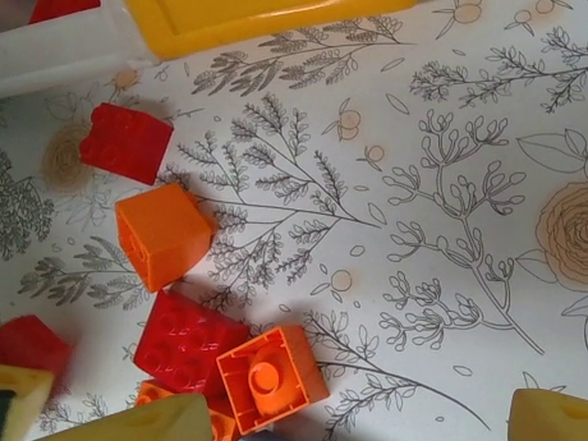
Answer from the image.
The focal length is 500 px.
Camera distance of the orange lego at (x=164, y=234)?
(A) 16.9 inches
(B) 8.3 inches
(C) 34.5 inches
(B) 8.3 inches
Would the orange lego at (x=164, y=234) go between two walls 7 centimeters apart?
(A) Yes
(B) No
(A) Yes
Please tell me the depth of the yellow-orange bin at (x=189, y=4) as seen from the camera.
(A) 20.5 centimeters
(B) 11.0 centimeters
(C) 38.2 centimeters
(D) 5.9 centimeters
(A) 20.5 centimeters
